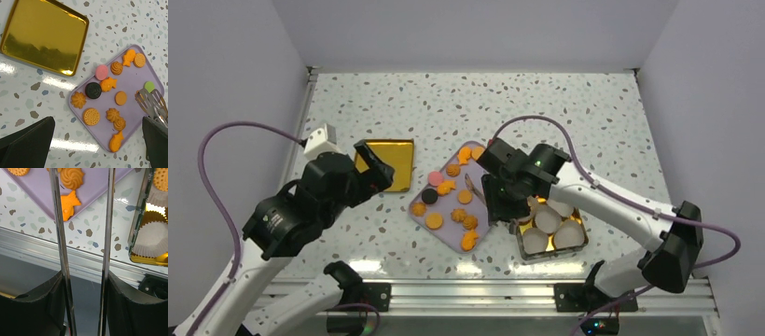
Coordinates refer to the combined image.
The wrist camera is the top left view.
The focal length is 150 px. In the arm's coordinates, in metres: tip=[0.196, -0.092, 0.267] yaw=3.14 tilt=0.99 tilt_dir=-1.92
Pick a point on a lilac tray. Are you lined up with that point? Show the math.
Lilac tray: at (134, 75)
Spot straight below the gripper: (54, 110)
Gap right in the image ~ 0.252 m
Gap up in the image ~ 0.107 m
Image right, in the arm's axes = (cos(yaw), sin(yaw)) = (cos(3.14), sin(3.14)) = (-1.000, 0.002)
Image up, in the arm's axes = (-sin(yaw), cos(yaw)) = (-0.002, -1.000)
Move = gap right * image right + gap up * image up = 0.252 * (-1.000, 0.002) + 0.107 * (-0.002, -1.000) = (-0.252, -0.106) m
Target = tip + move = (0.196, -0.092) + (-0.252, -0.106) = (-0.056, -0.198) m
Length of the move = sqrt((-0.252)**2 + (-0.106)**2) = 0.273 m
Lined up (within 0.02 m)? 0.273 >= 0.02, so no
